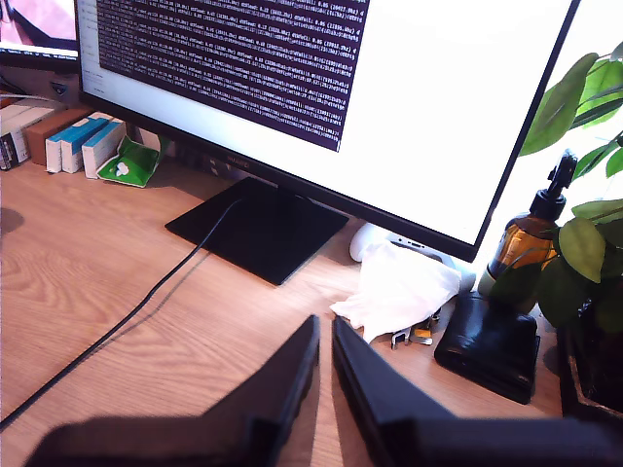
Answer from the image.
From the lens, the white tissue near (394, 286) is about 49 cm away.
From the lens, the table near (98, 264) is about 52 cm away.
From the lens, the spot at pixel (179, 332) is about 45 cm away.
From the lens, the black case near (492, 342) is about 46 cm away.
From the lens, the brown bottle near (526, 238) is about 48 cm away.
